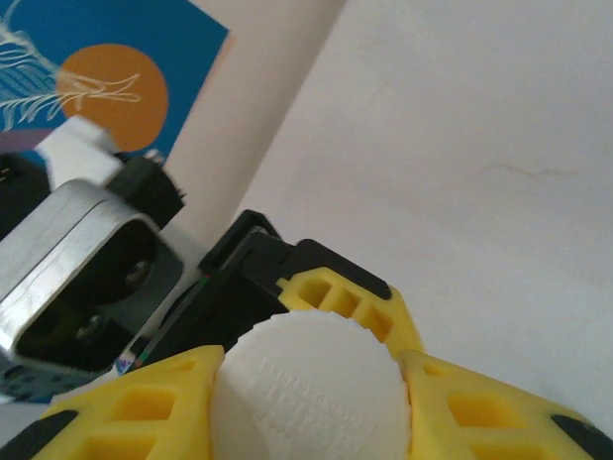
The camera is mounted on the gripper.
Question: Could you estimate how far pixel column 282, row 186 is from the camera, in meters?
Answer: around 0.614 m

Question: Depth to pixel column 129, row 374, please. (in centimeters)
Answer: around 7.6 cm

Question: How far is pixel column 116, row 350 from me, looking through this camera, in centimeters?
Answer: around 11.7 cm

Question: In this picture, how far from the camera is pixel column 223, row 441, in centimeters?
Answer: around 6.7 cm

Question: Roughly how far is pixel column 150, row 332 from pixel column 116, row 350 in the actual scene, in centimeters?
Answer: around 3.5 cm

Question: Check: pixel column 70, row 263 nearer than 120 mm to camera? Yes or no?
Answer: yes

